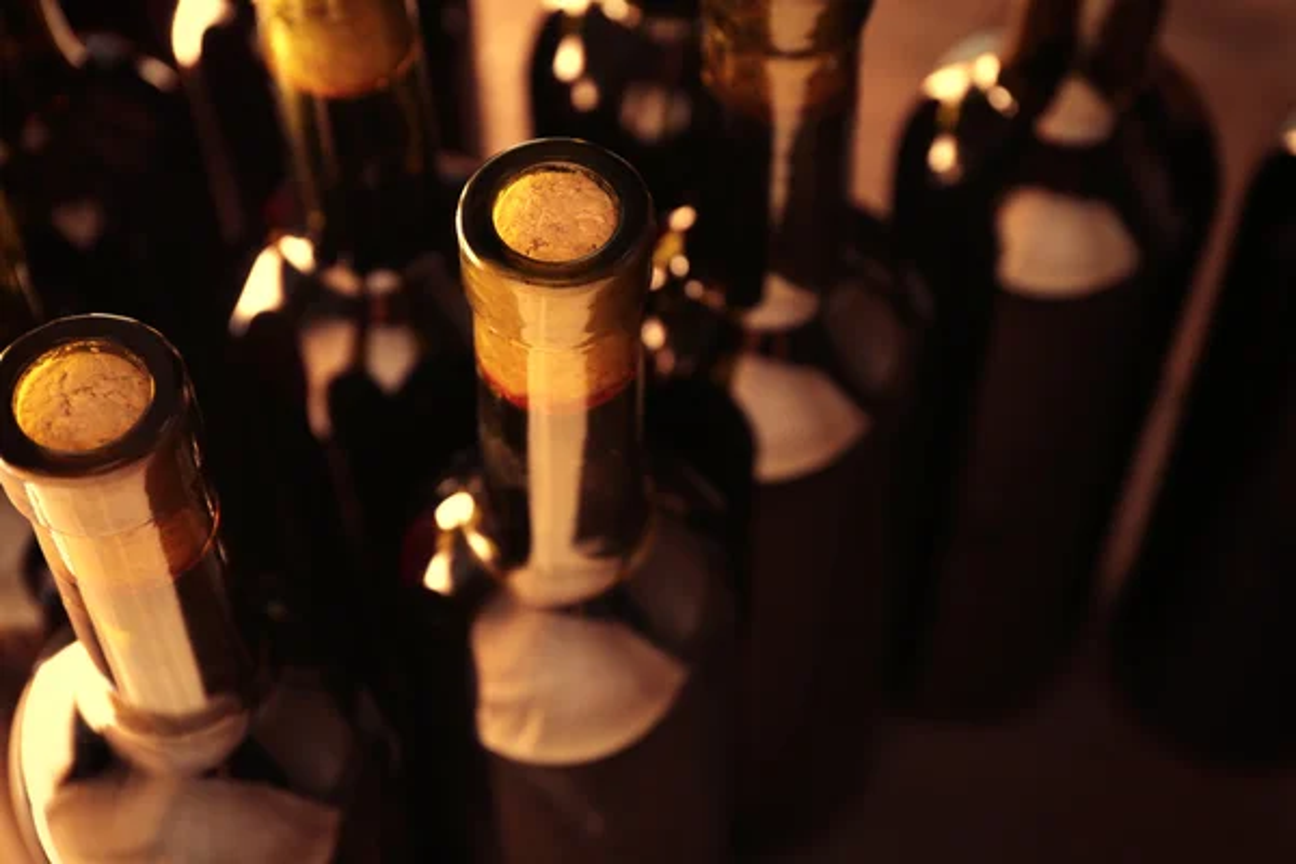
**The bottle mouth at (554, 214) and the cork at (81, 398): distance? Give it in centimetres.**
7.0 cm

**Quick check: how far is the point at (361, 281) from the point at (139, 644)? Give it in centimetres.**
9.3 cm

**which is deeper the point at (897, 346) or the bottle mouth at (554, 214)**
the point at (897, 346)

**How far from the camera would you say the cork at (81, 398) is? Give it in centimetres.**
31.1 cm

